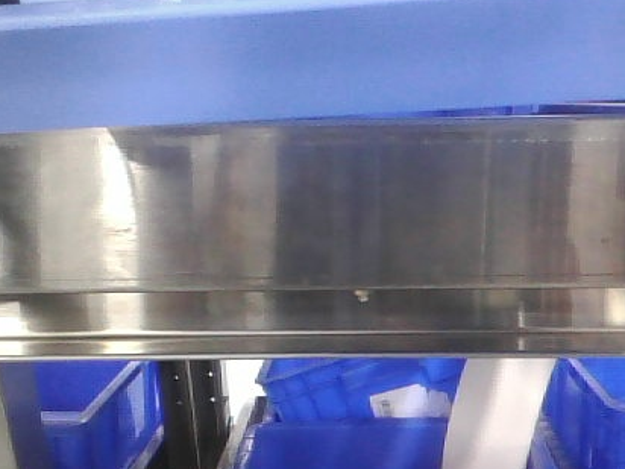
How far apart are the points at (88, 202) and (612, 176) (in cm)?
21.1
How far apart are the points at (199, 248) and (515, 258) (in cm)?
12.9
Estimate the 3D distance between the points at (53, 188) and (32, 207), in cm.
1.3
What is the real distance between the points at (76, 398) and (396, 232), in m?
1.264
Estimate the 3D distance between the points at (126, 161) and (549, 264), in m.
0.176
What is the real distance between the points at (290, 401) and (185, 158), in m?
0.690
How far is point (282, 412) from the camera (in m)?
0.971
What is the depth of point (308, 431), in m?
0.938
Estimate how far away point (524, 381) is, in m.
0.880
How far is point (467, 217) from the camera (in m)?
0.302
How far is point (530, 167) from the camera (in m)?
0.297
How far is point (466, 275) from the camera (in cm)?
30.8
